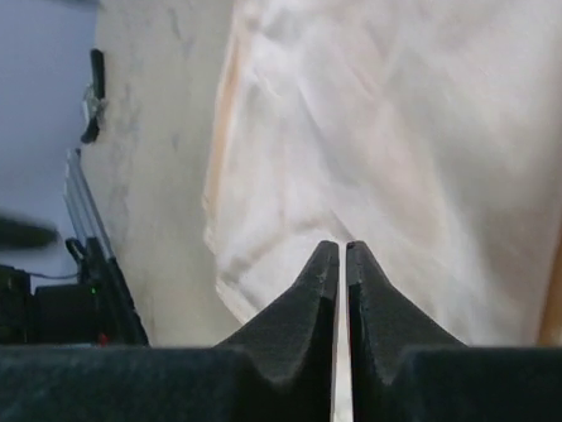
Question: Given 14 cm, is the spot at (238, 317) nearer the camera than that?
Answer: No.

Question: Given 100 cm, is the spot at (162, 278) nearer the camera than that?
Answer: Yes.

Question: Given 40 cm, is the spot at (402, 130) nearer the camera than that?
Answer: Yes.

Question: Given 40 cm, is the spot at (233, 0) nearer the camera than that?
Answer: Yes.

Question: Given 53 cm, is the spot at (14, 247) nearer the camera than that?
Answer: Yes.

